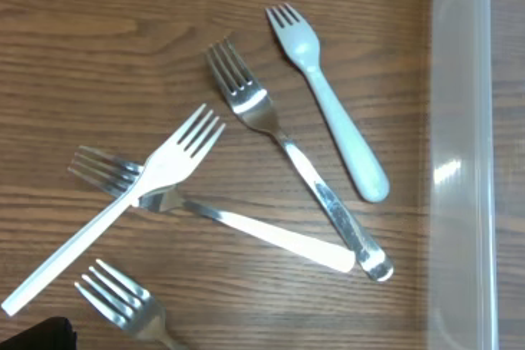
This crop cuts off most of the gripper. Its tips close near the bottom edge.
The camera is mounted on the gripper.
The forward offset of the metal fork located at <244, 93> from the gripper's fingertips along the gripper's axis is 23.6 centimeters.
To line the gripper up with the metal fork located at <244, 93>, it needs to move 4.1 centimeters to the left.
For the jaws to reach the white plastic fork located at <293, 30>, they need to travel 0.9 centimeters to the left, 2.0 centimeters up and 26.9 centimeters forward.
